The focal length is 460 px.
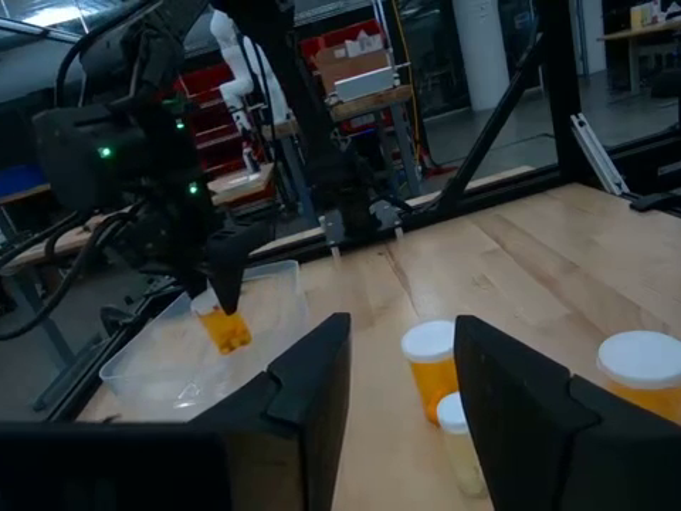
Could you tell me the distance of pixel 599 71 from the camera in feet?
14.990

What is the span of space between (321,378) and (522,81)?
0.729 m

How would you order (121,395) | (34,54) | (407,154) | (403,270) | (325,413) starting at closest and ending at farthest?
(325,413), (121,395), (403,270), (407,154), (34,54)

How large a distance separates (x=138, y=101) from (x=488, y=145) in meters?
0.536

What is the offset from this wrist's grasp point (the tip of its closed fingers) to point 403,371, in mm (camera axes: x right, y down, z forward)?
(41, 86, 309)

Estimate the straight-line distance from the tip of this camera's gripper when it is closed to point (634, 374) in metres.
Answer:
0.193

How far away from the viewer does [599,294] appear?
0.435 m

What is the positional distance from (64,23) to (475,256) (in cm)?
499.0

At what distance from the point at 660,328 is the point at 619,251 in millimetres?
155

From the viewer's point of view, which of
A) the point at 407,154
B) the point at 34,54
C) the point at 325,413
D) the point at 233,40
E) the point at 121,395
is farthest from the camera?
the point at 34,54

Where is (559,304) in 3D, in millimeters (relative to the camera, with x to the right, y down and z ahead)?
(218, 49, 441)

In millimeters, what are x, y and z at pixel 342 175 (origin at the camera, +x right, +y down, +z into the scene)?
(5, -121, 700)

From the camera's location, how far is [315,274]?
0.716 meters

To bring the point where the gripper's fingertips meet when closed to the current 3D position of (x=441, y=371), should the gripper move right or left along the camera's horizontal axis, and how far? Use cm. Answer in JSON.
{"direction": "right", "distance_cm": 5.3}

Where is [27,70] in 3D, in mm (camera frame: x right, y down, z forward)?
(-2876, -1707, 4402)

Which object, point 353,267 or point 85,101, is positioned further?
point 353,267

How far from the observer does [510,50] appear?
15.531ft

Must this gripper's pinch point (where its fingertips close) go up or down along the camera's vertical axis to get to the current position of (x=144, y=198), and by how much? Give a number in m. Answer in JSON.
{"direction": "up", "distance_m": 0.071}

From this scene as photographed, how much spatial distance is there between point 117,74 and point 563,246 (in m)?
0.511

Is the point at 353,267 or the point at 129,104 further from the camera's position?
the point at 353,267

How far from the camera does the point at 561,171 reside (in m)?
0.742

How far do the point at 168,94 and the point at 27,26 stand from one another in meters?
4.826

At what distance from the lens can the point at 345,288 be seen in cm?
62.9

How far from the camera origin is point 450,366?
1.022ft

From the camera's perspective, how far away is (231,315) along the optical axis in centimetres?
50.3

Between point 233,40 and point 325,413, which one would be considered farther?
point 233,40

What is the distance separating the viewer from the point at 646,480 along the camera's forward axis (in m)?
0.043
